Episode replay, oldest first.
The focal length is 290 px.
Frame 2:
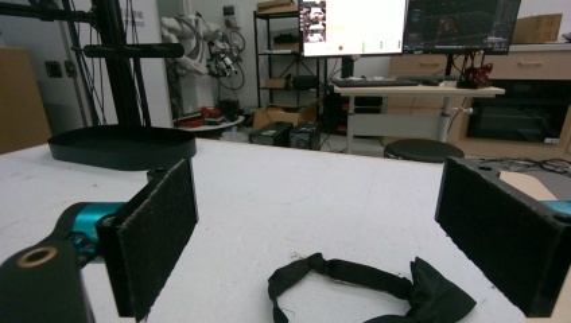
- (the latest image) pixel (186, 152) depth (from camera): 0.5 m
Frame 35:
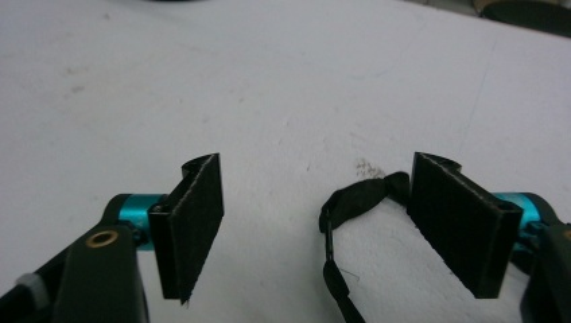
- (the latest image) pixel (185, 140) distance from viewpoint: 0.2 m
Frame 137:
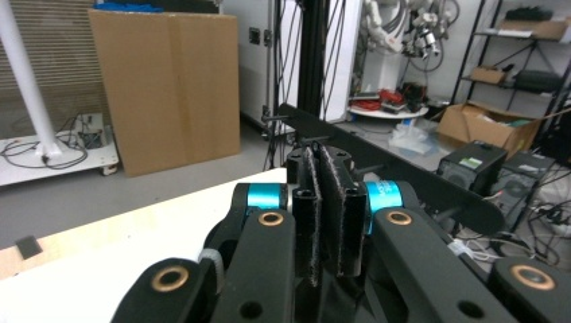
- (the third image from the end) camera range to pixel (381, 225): 0.3 m
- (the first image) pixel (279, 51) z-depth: 3.3 m
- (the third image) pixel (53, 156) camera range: 1.7 m
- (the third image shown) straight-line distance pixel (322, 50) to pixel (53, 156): 1.7 m
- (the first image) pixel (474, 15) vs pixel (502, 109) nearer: Pixel (474, 15)
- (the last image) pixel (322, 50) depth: 1.2 m
